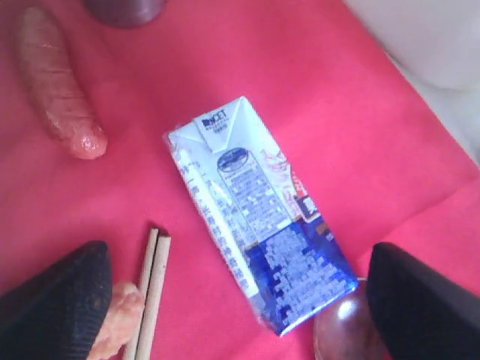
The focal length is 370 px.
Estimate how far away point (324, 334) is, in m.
0.192
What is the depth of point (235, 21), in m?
0.237
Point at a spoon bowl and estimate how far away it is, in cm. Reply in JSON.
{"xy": [349, 333], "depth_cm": 19.3}
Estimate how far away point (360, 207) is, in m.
0.216
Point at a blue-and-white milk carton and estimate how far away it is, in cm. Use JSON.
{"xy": [255, 211], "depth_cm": 16.5}
